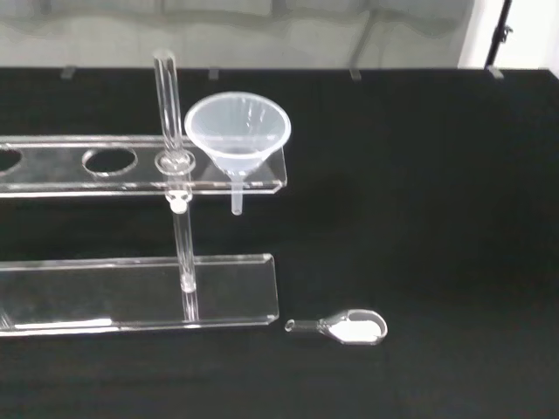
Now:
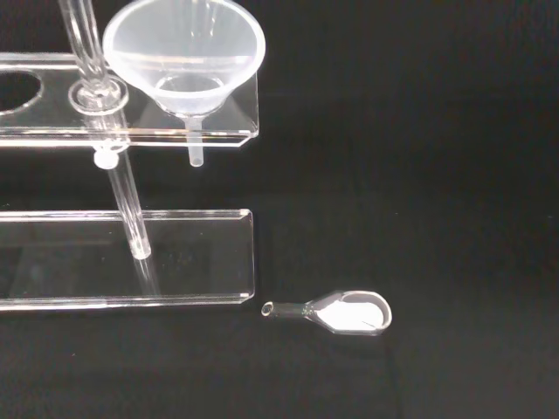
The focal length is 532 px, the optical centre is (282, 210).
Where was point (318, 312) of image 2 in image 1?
[329, 327]
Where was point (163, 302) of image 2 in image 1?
[206, 324]
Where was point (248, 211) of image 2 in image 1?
[270, 256]
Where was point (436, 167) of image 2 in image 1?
[416, 220]
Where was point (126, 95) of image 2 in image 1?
[193, 162]
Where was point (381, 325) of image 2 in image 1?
[379, 336]
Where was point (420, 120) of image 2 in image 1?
[402, 185]
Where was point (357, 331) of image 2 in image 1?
[360, 342]
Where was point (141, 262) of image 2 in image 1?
[188, 294]
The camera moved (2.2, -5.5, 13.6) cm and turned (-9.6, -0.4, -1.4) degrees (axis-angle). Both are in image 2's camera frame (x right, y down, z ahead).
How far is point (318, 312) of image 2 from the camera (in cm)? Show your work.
Same point in image 1: (329, 327)
Lens distortion: small
Without the rotation = (329, 327) rotated by (9.6, 0.4, 1.4) degrees = (330, 237)
Disparity in y = 237 - 312 = -75 px
Pixels from centre = 237 - 210 = 27 px
Depth = (focal length * move down - pixels from centre * move ahead) / disparity = (532 * (-5.5) - 27 * 13.6) / (-75) = (-2926 - 367.2) / (-75) = -3293.2 / (-75) = 43.9 cm
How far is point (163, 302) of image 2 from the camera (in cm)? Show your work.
Same point in image 1: (206, 324)
Lens distortion: small
Without the rotation = (206, 324) rotated by (9.6, 0.4, 1.4) degrees = (210, 231)
Disparity in y = 231 - 302 = -71 px
Pixels from centre = 231 - 210 = 21 px
Depth = (focal length * move down - pixels from centre * move ahead) / disparity = (532 * (-5.5) - 21 * 13.6) / (-71) = (-2926 - 285.6) / (-71) = -3211.6 / (-71) = 45.2 cm
